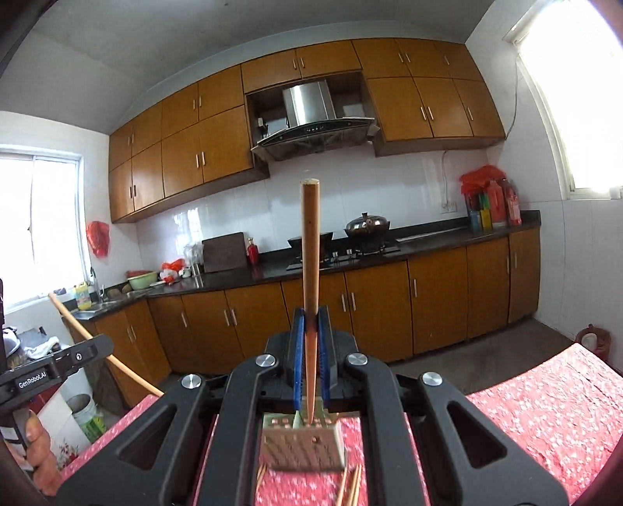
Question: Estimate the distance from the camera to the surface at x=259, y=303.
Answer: roughly 1.44 meters

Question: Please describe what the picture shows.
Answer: A black gripper holds an upright wooden stick above a pink-covered table in a kitchen with brown cabinets, a dark countertop and a stove beneath a range hood.

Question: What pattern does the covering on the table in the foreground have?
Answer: It is pinkish red with a dense, small pale pattern.

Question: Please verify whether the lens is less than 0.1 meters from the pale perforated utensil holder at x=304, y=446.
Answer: nope

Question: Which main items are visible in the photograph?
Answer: Cabinets, range hood, stove, pot, bottles, windows, wooden sticks, holder, gripper

